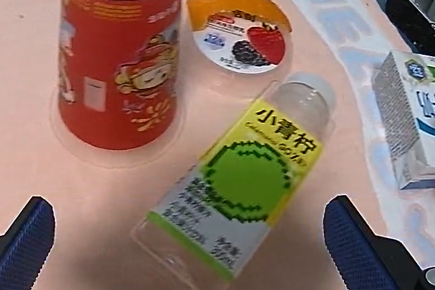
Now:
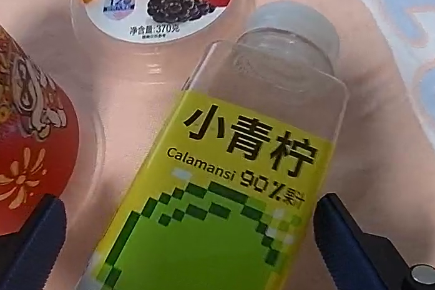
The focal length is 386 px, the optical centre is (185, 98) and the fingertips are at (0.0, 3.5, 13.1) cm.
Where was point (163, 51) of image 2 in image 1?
[235, 76]
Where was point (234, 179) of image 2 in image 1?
[276, 145]
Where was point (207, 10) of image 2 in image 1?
[266, 63]
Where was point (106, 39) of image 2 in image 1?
[201, 56]
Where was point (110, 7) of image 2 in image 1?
[208, 40]
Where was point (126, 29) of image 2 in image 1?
[217, 56]
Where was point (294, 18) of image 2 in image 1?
[316, 83]
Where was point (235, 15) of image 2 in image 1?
[278, 72]
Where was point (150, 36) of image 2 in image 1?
[230, 66]
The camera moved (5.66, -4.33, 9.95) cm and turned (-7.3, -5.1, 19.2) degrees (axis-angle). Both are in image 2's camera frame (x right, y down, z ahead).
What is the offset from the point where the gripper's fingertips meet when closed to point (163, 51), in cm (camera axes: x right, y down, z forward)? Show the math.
Same point in image 1: (235, 76)
Lens distortion: small
With the camera's turn undone = (235, 76) rotated by (7.3, 5.1, -19.2) degrees = (252, 5)
Parallax in x = 252 − 163 = 89 px
Pixels from centre = 252 − 185 = 67 px
Depth = (focal length × move right − pixels from centre × move ahead) ÷ parallax = (386 × 5.66 − 67 × 9.95) ÷ 89 = (2184.76 − 666.65) ÷ 89 = 1518.11 ÷ 89 = 17.1 cm
Right of the camera = (x − centre x) × depth ÷ focal length = (163 − 185) × 17.1 ÷ 386 = -1.0 cm
Down from the camera = (y − centre y) × depth ÷ focal length = (51 − 98) × 17.1 ÷ 386 = -2.1 cm
From the fingertips = (right, down, depth) − fingertips = (-1.0, -2.1, 17.1) − (0.0, 3.5, 13.1) = (-1.0, -5.6, 4.0) cm
Is that point where the fingertips would close? no
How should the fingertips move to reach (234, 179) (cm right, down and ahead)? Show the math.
Same point in image 1: (276, 145)
Lens distortion: small
With the camera's turn undone = (276, 145) rotated by (7.3, 5.1, -19.2) degrees = (315, 58)
Parallax in y = 58 − 179 = -121 px
Pixels from centre = 58 − 98 = -40 px
Depth = (focal length × move down − pixels from centre × move ahead) ÷ parallax = (386 × (-4.33) − (-40) × 9.95) ÷ (-121) = (-1671.38 − (-398)) ÷ (-121) = -1273.38 ÷ (-121) = 10.5 cm
Right of the camera = (x − centre x) × depth ÷ focal length = (234 − 185) × 10.5 ÷ 386 = 1.3 cm
Down from the camera = (y − centre y) × depth ÷ focal length = (179 − 98) × 10.5 ÷ 386 = 2.2 cm
From the fingertips = (right, down, depth) − fingertips = (1.3, 2.2, 10.5) − (0.0, 3.5, 13.1) = (1.3, -1.3, -2.6) cm
Is that point where the fingertips would close? no
